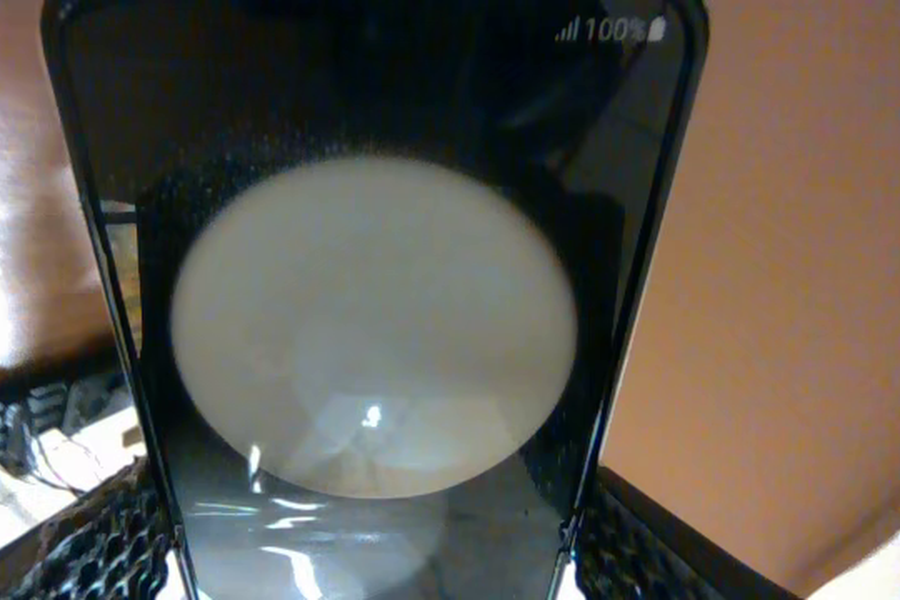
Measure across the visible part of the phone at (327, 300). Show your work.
Real size ≈ 7.1 cm
Opposite edges: (109, 300), (639, 300)
Size in pixels = 639 − 109 = 530 px
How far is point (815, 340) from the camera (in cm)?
69.6
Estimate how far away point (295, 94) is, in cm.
6.2
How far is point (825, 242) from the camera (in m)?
0.67
